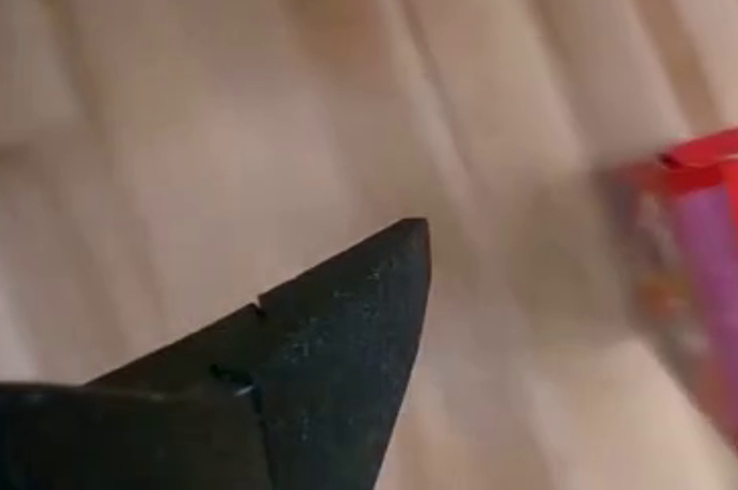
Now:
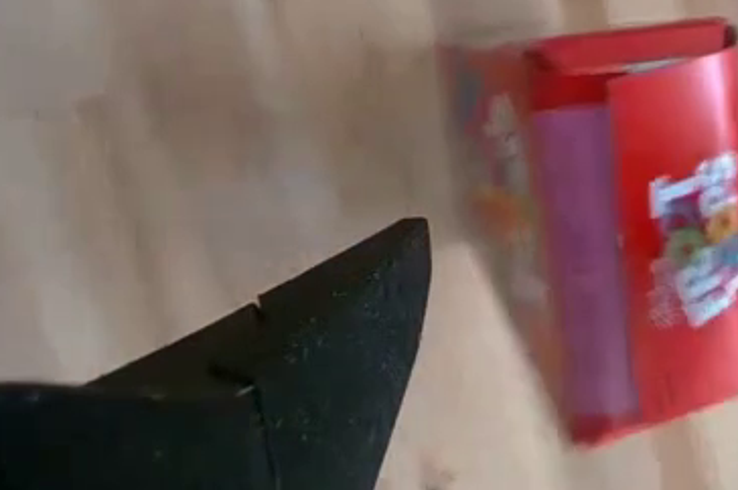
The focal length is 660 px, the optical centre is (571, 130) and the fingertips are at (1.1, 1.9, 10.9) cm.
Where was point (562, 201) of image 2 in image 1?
[703, 261]
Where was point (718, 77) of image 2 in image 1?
out of view
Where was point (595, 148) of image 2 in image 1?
[720, 217]
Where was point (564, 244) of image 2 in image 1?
[709, 294]
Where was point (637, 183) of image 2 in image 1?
out of view
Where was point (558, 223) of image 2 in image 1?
[702, 278]
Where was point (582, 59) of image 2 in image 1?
[701, 155]
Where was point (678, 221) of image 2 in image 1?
out of view
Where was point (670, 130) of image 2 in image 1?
out of view
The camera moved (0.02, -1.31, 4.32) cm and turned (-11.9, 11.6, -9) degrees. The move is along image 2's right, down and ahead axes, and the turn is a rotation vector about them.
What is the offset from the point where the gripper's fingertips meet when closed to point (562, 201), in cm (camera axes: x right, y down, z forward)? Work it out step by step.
Match in image 1: (703, 261)
Lens distortion: small
Corrected for the turn = (703, 261) rotated by (11.9, -11.6, 9) degrees = (556, 129)
Disparity in y = 129 - 201 = -72 px
Pixels from centre = 129 - 130 = -1 px
Depth = (focal length × move down - pixels from centre × move ahead) / disparity = (660 × (-1.31) - (-1) × 4.32) / (-72) = (-864.6 - (-4.32)) / (-72) = -860.28 / (-72) = 11.9 cm
Right of the camera = (x - centre x) × depth / focal length = (562 - 571) × 11.9 / 660 = -0.2 cm
Down from the camera = (y - centre y) × depth / focal length = (201 - 130) × 11.9 / 660 = 1.3 cm
From the fingertips = (right, down, depth) - fingertips = (-0.2, 1.3, 11.9) - (1.1, 1.9, 10.9) = (-1.3, -0.6, 1.0) cm
If I closed now, would that point be between the fingertips? maybe
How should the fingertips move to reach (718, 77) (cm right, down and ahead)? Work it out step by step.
Match in image 1: out of view, so can't triangulate
Depth ≈ 11.8 cm
Right of the camera = (x - centre x) × depth / focal length = (718 - 571) × 11.8 / 660 = 2.6 cm
Down from the camera = (y - centre y) × depth / focal length = (77 - 130) × 11.8 / 660 = -0.9 cm
From the fingertips = (right, down, depth) - fingertips = (2.6, -0.9, 11.8) - (1.1, 1.9, 10.9) = (1.5, -2.8, 0.9) cm
If I closed now, would that point be between the fingertips? no
